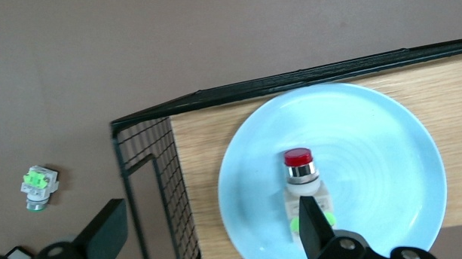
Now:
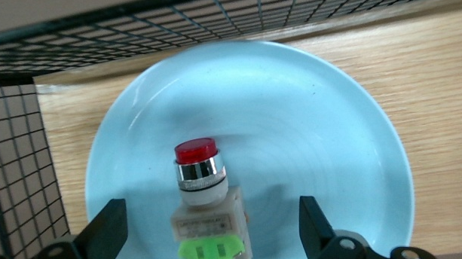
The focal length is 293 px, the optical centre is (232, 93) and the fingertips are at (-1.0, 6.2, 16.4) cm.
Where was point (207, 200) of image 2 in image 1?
[308, 190]
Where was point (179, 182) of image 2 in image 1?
[288, 178]
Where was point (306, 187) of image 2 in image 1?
[369, 180]
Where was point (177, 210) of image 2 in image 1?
[289, 197]
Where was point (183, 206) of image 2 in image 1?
[293, 194]
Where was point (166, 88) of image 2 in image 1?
[270, 114]
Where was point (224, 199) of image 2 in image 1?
[318, 190]
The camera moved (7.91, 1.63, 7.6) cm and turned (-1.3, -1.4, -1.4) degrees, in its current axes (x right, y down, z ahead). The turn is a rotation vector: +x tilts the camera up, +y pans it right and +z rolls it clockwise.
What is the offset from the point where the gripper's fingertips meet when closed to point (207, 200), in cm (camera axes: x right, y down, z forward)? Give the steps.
Same point in image 1: (308, 190)
Lens distortion: small
Without the rotation = (308, 190) rotated by (1.3, 1.4, 1.4) degrees = (313, 185)
Shift in x = 313 − 207 = 106 px
Pixels from centre = 313 − 232 = 81 px
Depth = (focal length × move right − pixels from centre × move ahead) / shift = (293 × 7.91 − 81 × 7.6) / 106 = (2317.63 − 615.6) / 106 = 1702.03 / 106 = 16.1 cm
Right of the camera = (x − centre x) × depth / focal length = (207 − 232) × 16.1 / 293 = -1.4 cm
Down from the camera = (y − centre y) × depth / focal length = (200 − 93) × 16.1 / 293 = 5.9 cm
From the fingertips = (right, down, depth) − fingertips = (-1.4, 5.9, 16.1) − (-1.0, 6.2, 16.4) = (-0.4, -0.3, -0.3) cm
Would closing now pinch that exact spot? yes
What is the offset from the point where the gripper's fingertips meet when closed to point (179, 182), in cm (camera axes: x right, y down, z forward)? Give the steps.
Same point in image 1: (288, 178)
Lens distortion: small
Without the rotation = (288, 178) rotated by (1.3, 1.4, 1.4) degrees = (293, 173)
Shift in x = 293 − 179 = 114 px
Pixels from centre = 293 − 232 = 61 px
Depth = (focal length × move right − pixels from centre × move ahead) / shift = (293 × 7.91 − 61 × 7.6) / 114 = (2317.63 − 463.6) / 114 = 1854.03 / 114 = 16.3 cm
Right of the camera = (x − centre x) × depth / focal length = (179 − 232) × 16.3 / 293 = -2.9 cm
Down from the camera = (y − centre y) × depth / focal length = (182 − 93) × 16.3 / 293 = 5.0 cm
From the fingertips = (right, down, depth) − fingertips = (-2.9, 5.0, 16.3) − (-1.0, 6.2, 16.4) = (-1.9, -1.2, -0.1) cm
Would closing now pinch that exact spot? maybe
